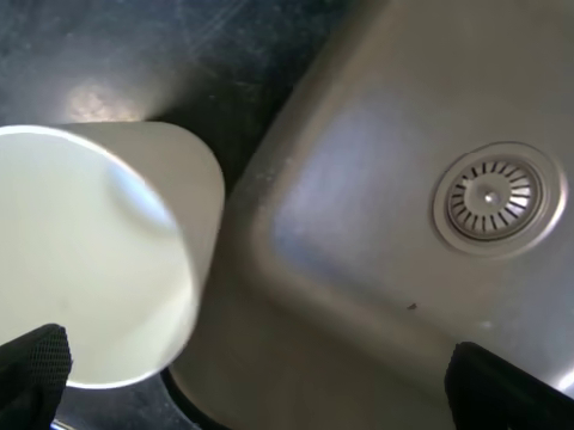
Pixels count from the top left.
farther one between the spot at column 185, row 196 and the spot at column 273, row 69: The spot at column 273, row 69
the spot at column 203, row 221-to-spot at column 103, row 53 depth gap: 0.04 metres
camera range to the spot at column 355, row 115: 0.17 metres
depth to the spot at column 213, row 173: 0.16 metres
